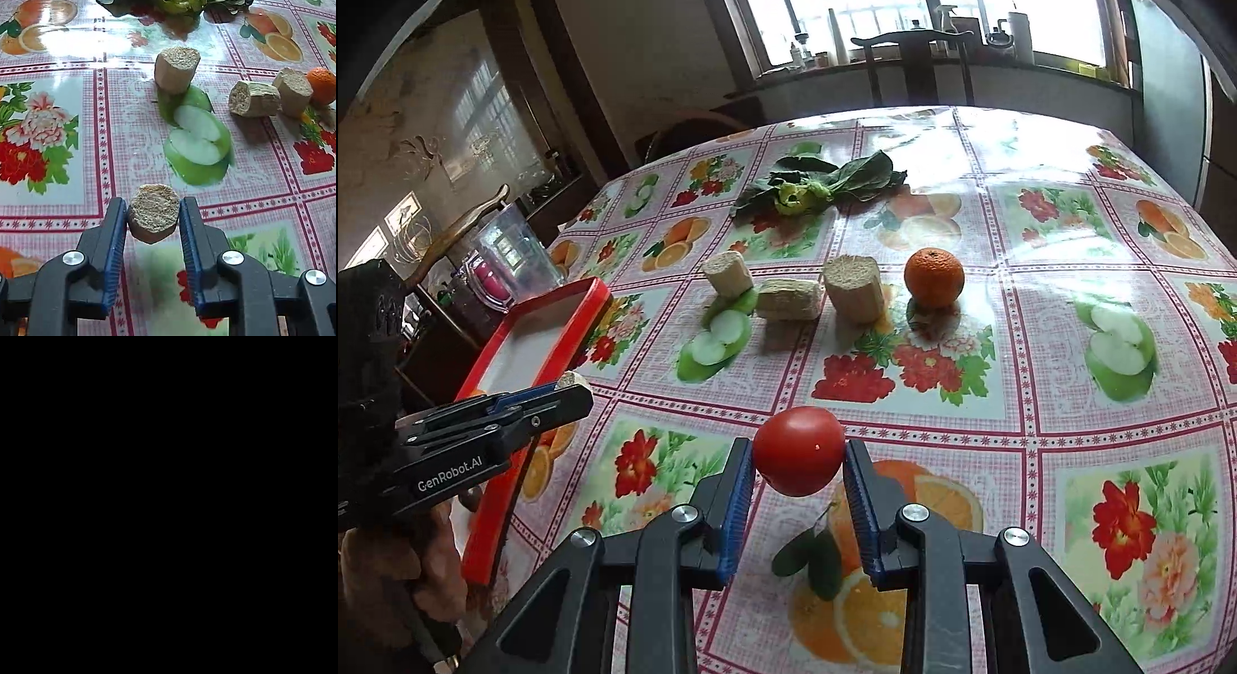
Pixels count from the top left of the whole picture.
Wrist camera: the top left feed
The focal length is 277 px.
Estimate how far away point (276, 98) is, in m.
0.187
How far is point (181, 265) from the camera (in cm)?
13.1
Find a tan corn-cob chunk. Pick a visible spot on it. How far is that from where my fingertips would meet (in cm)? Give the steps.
Where the fingertips would meet: pixel (150, 205), depth ≈ 13.1 cm
Tan corn-cob chunk: pixel (154, 212), depth ≈ 11.3 cm
Ahead = object depth − fingertip depth = 11.3 − 13.1 = -1.8 cm
Right of the fingertips ≈ 0.2 cm
Down from the fingertips ≈ -0.2 cm
Total distance = √(ahead² + right² + down²) = √((-1.8)² + 0.2² + (-0.2)²) = 1.8 cm
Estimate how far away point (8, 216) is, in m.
0.131
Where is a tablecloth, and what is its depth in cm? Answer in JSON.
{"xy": [255, 180], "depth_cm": 16.9}
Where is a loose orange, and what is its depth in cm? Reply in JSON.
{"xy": [322, 85], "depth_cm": 21.0}
